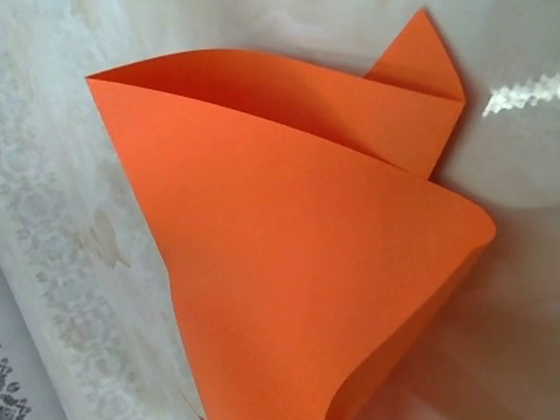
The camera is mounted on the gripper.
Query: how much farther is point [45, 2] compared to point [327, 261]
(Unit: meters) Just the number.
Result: 0.103
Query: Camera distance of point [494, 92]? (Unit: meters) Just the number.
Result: 0.067
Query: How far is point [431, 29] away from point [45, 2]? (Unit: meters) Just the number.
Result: 0.166
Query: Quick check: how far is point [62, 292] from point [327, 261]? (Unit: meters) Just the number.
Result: 0.325
